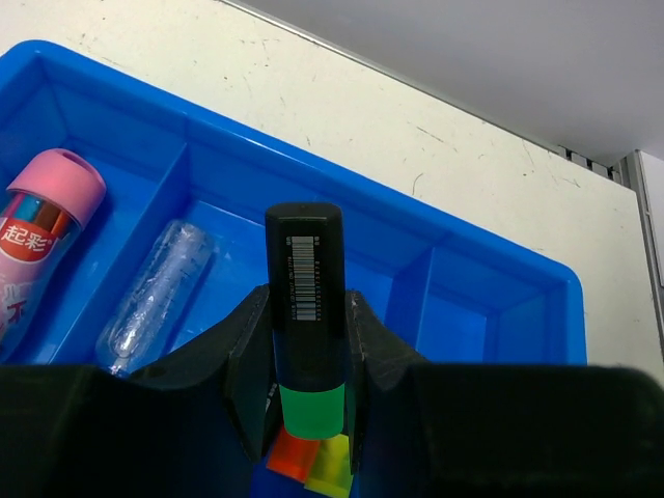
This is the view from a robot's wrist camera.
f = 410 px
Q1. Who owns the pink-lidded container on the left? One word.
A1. Unknown

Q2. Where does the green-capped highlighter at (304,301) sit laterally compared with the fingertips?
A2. 0.1 cm to the left

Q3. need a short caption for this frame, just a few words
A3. Gripper holding a marker over a blue tray

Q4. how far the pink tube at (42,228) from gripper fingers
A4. 15.9 cm

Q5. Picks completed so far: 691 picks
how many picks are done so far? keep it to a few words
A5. 691 picks

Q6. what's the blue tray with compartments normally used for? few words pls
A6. Sorting and holding small items

